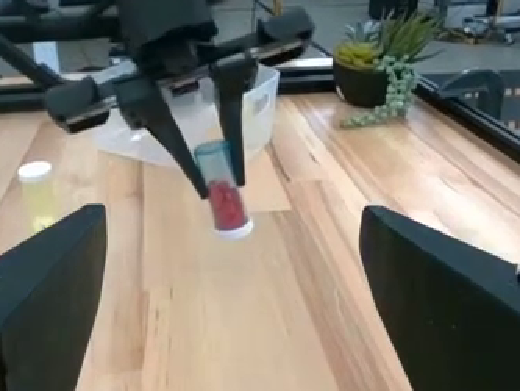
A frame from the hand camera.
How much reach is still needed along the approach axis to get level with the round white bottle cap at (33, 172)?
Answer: ~284 mm.
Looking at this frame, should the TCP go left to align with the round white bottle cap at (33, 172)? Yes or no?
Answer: Yes.
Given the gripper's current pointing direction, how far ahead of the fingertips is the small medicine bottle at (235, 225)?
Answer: ~199 mm.
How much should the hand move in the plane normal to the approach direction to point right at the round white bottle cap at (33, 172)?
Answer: 140 mm left, 116 mm down.
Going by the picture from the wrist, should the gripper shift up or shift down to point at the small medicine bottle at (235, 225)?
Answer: Down.
